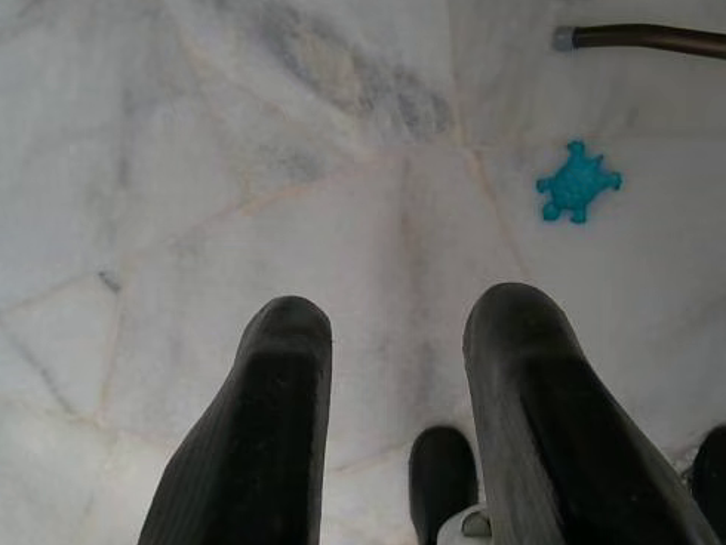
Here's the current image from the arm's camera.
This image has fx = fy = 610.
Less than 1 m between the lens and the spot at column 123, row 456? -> yes
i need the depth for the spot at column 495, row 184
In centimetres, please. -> 66.9 cm
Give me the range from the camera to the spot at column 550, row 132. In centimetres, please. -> 67.4 cm
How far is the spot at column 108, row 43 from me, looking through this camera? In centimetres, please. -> 71.6 cm
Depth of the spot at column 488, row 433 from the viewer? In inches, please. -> 3.2 in
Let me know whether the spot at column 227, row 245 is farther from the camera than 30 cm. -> yes
